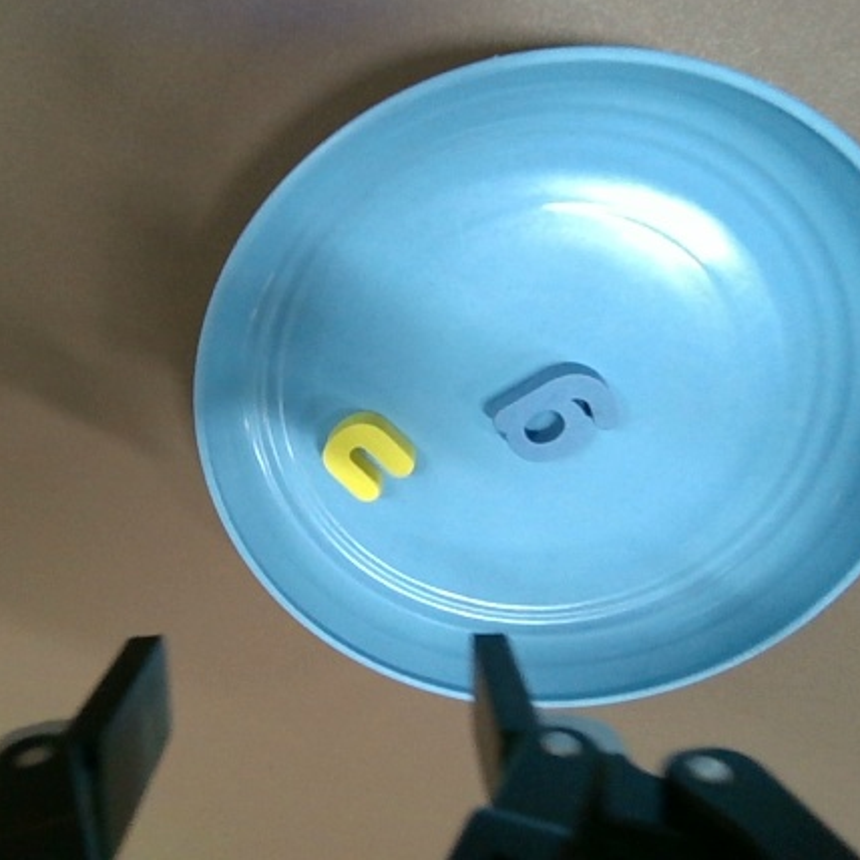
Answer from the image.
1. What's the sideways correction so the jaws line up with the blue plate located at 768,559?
13.2 centimeters right
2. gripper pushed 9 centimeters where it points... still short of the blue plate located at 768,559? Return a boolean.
False
